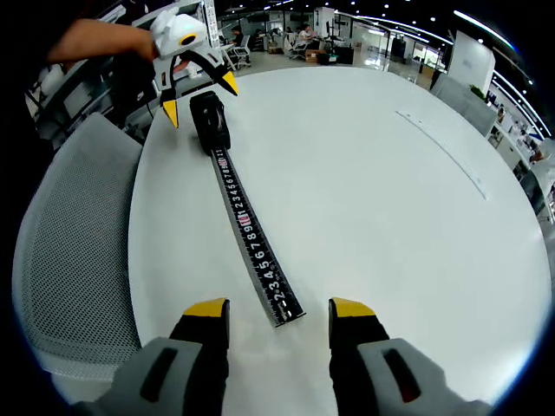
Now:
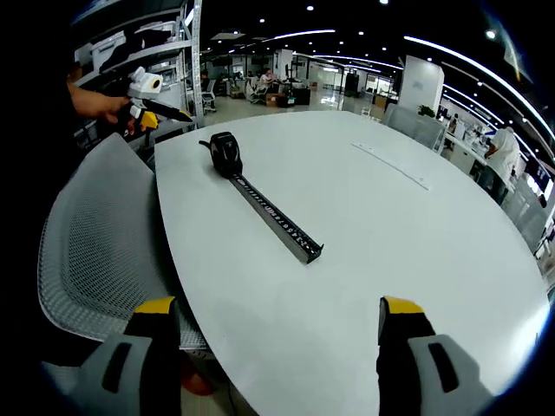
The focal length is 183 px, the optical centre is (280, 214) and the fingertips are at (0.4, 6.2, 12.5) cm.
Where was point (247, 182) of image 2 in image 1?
[231, 162]
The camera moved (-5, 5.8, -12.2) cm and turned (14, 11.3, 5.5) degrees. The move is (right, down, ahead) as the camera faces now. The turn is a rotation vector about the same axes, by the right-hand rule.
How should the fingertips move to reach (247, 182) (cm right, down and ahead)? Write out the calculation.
Match in image 1: (231, 162)
Lens distortion: small
With the camera's turn undone = (231, 162) rotated by (-14, -11.3, -5.5) degrees = (189, 213)
Shift in x = 189 - 247 = -58 px
Pixels from centre = 189 - 280 = -91 px
Depth = (focal length × move right - pixels from centre × move ahead) / shift = (183 × (-5) - (-91) × (-12.2)) / (-58) = (-915 - 1110.2) / (-58) = -2025.2 / (-58) = 34.9 cm
Right of the camera ≈ -6.4 cm
Down from the camera ≈ -6.2 cm
Offset = (right, down, depth) - fingertips = (-6.4, -6.2, 34.9) - (0.4, 6.2, 12.5) = (-6.8, -12.4, 22.4) cm
Would the fingertips close on that exact spot? no
